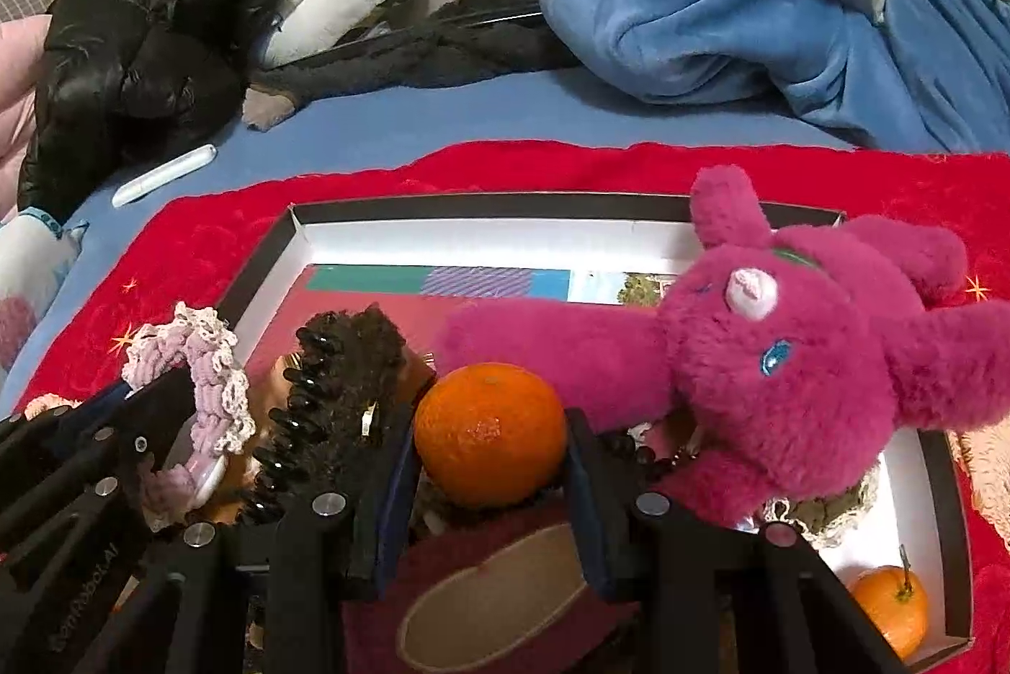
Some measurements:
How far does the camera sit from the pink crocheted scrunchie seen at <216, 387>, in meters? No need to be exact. 0.13 m.
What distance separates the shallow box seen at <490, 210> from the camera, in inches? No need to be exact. 9 in.
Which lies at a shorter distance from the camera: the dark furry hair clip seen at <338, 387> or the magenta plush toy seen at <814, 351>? The magenta plush toy.
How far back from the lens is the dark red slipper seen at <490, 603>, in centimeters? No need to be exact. 8 cm.
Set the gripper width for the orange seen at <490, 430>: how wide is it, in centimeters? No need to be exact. 4 cm.
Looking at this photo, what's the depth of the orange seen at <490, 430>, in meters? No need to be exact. 0.10 m.
